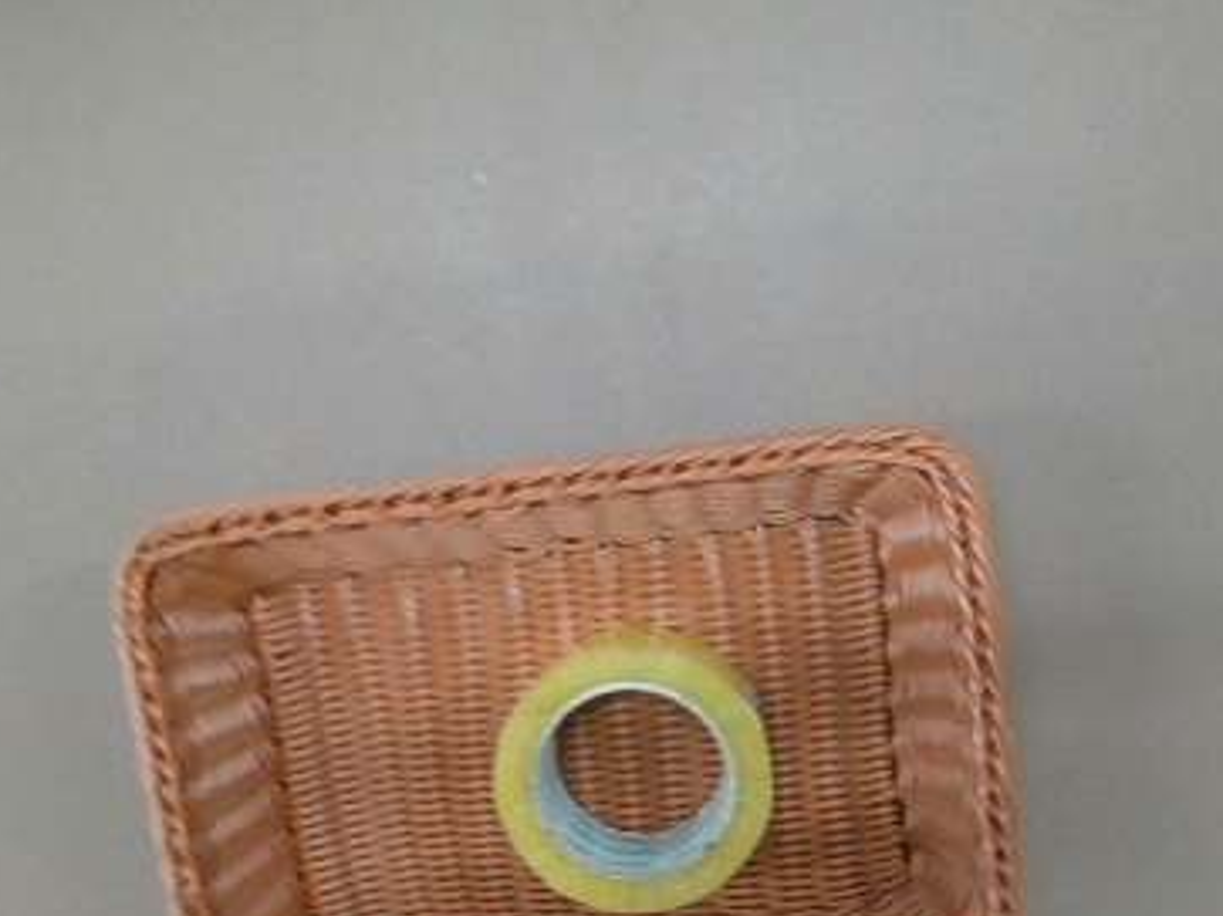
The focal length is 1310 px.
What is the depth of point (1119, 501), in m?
0.549
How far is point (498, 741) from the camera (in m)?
0.582
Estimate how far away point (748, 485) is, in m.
0.520
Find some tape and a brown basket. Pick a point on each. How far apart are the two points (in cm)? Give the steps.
Tape: at (619, 873), depth: about 55.3 cm
Brown basket: at (336, 647), depth: about 57.8 cm
Difference across the image: about 15.7 cm
Depth difference = 57.8 - 55.3 = 2.5 cm
Straight-line distance = sqrt(difference across the image^2 + depth difference^2) = sqrt(15.7^2 + 2.5^2) = 15.9 cm
